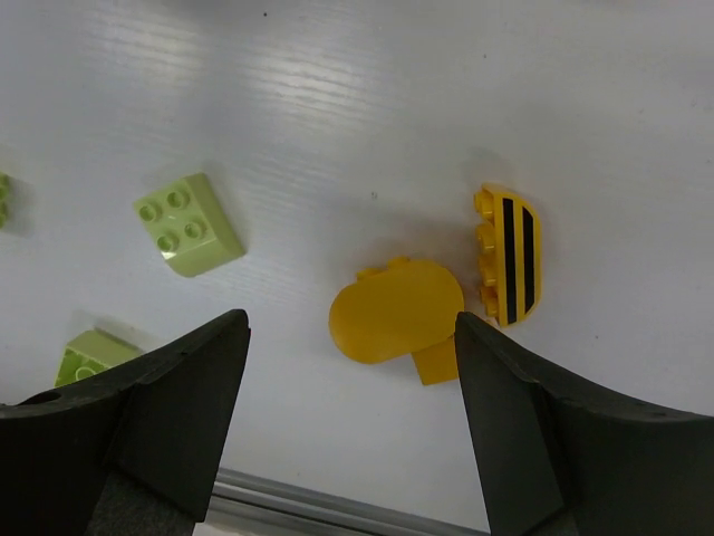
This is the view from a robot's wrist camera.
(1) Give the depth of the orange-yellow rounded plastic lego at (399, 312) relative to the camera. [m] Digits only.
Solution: 0.197
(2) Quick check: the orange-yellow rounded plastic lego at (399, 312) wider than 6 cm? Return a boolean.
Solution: false
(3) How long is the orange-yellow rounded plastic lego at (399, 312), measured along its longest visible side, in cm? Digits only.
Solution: 6.1
